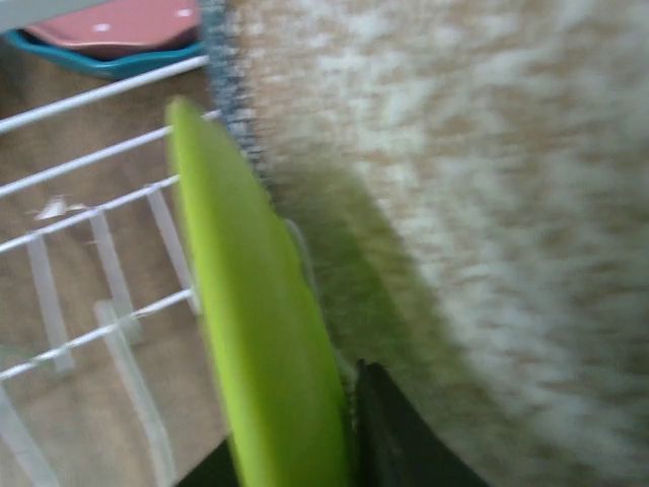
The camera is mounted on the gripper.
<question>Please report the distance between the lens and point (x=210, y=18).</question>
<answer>approximately 0.143 meters</answer>
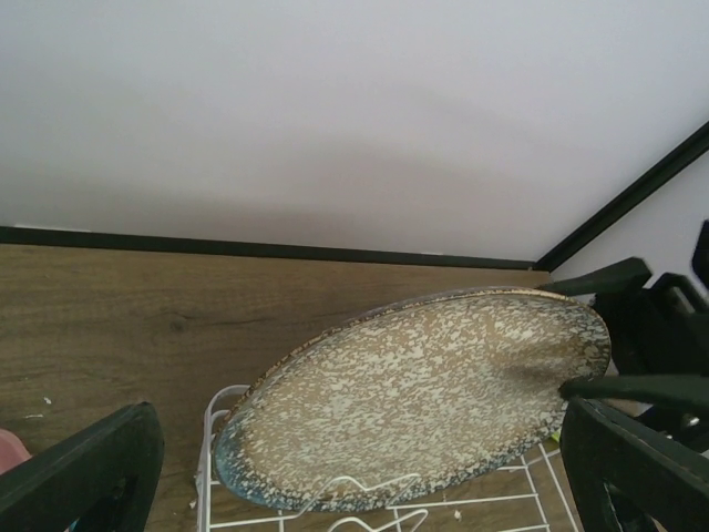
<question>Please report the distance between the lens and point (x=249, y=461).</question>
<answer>approximately 0.287 meters</answer>
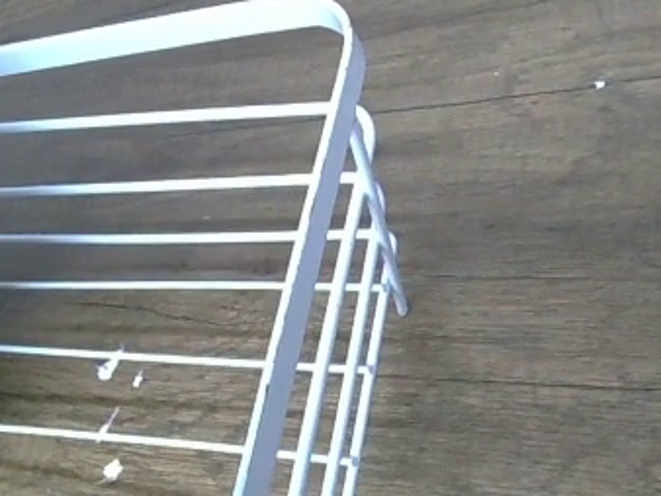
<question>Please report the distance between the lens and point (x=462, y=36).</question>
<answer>approximately 0.337 meters</answer>
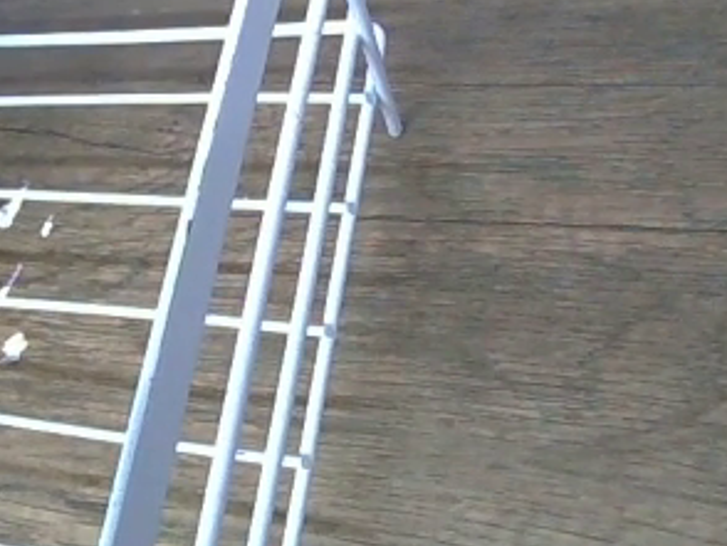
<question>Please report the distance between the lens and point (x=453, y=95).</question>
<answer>approximately 0.261 meters</answer>
